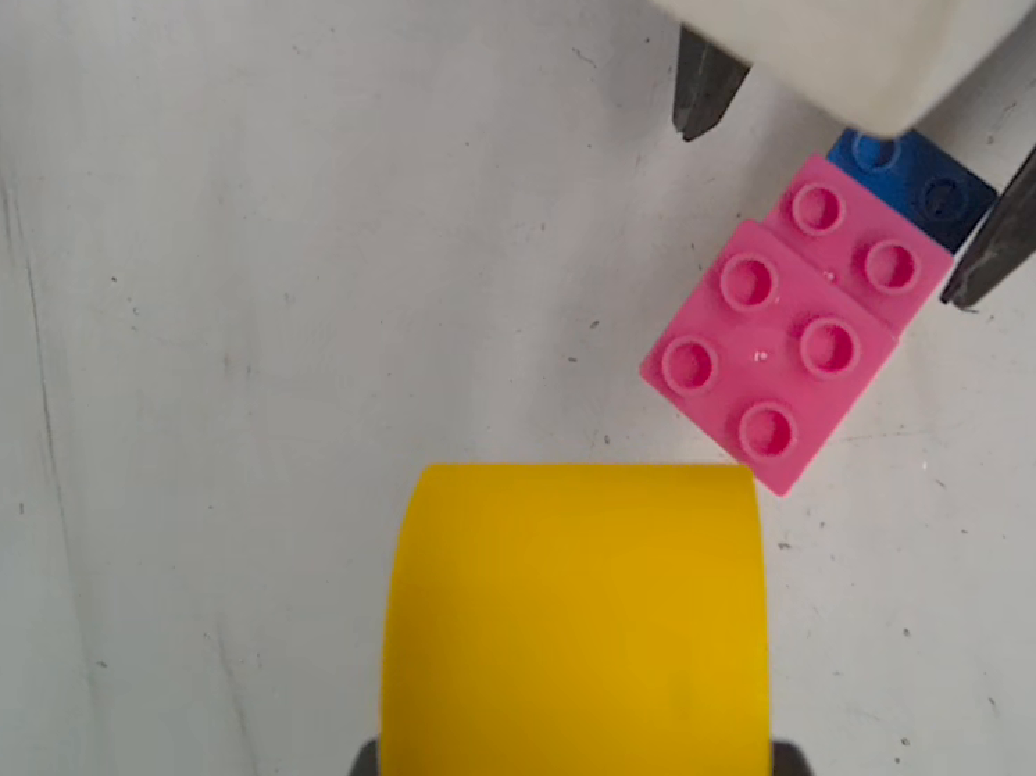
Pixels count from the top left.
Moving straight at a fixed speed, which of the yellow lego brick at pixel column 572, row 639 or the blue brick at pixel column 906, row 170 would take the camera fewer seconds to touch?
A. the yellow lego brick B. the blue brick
A
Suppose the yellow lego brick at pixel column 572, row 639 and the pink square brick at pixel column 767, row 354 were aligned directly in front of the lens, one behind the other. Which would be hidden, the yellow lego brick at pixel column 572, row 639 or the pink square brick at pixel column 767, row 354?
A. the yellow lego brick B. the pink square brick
B
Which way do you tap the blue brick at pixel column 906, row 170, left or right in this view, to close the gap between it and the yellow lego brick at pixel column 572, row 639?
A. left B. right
A
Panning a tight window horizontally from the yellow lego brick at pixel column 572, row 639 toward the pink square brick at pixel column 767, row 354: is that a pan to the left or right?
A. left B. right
B
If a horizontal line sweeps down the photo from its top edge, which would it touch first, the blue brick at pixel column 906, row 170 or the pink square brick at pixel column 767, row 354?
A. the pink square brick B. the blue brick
B
